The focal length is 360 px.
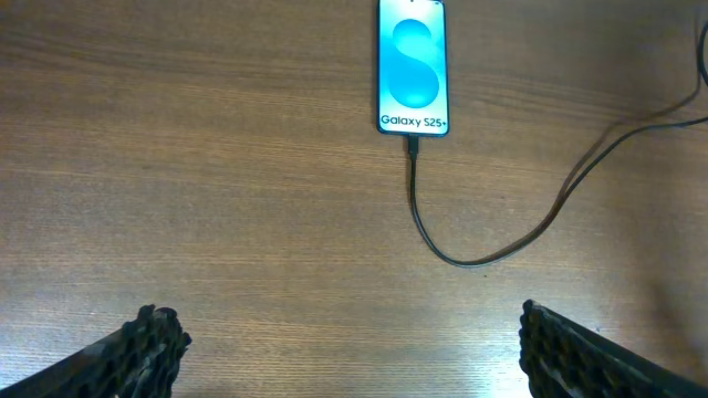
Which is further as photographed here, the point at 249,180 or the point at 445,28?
the point at 445,28

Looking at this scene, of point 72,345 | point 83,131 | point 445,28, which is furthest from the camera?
point 445,28

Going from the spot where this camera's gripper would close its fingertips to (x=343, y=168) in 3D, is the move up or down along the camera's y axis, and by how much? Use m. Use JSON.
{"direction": "up", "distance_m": 0.065}

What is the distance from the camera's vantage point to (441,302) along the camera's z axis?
1.149ft

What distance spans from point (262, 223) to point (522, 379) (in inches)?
11.60

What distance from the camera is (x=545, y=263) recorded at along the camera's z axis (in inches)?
14.75

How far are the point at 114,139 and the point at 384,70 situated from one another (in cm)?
26.7

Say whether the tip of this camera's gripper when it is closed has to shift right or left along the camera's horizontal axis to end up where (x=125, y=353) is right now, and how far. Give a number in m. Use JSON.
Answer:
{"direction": "left", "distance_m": 0.046}

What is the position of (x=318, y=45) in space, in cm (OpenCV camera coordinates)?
(-3.8, -16.1, 37.4)

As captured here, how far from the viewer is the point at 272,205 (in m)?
0.34

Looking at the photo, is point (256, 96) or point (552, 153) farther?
point (552, 153)

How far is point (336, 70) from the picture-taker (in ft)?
1.22

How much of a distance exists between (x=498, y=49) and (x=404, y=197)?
21.1 centimetres

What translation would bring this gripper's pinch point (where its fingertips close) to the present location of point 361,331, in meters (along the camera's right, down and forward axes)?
(0.007, 0.088, 0.238)

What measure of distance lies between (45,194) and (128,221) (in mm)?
74

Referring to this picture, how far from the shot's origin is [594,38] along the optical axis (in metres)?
0.43

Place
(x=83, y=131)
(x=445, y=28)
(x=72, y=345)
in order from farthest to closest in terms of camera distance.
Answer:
(x=445, y=28) > (x=83, y=131) > (x=72, y=345)

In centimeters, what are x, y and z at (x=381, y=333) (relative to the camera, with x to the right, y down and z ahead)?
(2.5, 12.5, 33.6)

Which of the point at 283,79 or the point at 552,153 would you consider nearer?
the point at 283,79

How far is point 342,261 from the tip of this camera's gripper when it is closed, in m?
0.25

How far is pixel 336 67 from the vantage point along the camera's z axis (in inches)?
14.70

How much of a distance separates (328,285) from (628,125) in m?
0.40

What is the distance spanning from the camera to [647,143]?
0.42 meters

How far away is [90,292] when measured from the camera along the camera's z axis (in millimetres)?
304

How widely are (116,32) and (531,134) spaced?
1.439ft

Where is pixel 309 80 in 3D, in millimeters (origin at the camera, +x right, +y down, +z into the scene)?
(-46, -122, 366)

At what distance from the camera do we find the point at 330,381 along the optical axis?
12.68 inches
